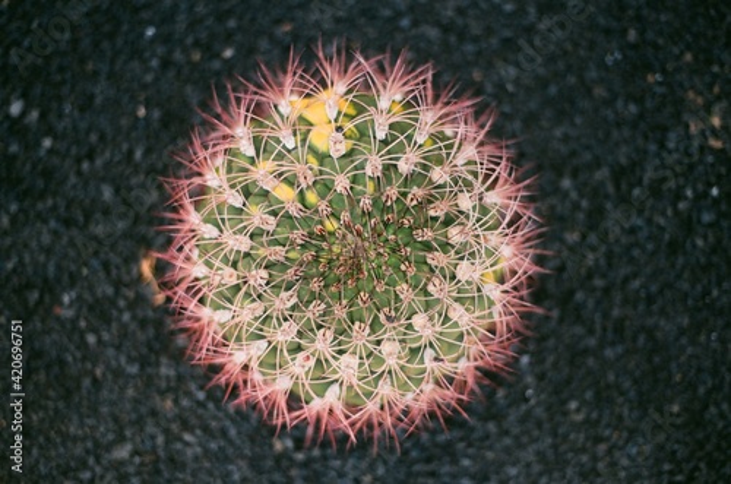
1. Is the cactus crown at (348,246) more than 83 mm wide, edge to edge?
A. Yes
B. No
A. Yes
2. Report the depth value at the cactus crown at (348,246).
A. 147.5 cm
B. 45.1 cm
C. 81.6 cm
B. 45.1 cm
